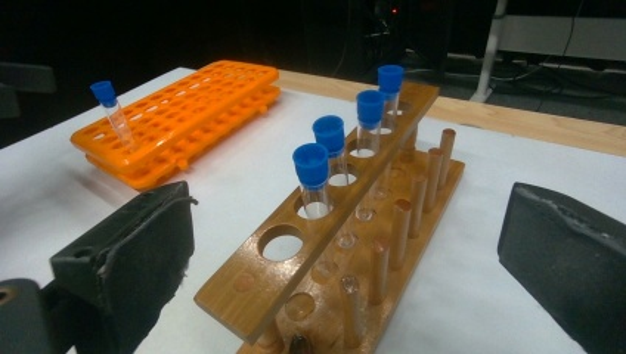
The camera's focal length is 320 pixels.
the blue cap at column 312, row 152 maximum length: 21 millimeters
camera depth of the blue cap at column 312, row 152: 152 millimeters
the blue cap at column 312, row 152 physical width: 15 millimeters
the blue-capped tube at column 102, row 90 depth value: 276 millimeters
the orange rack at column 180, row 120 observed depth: 367 millimeters
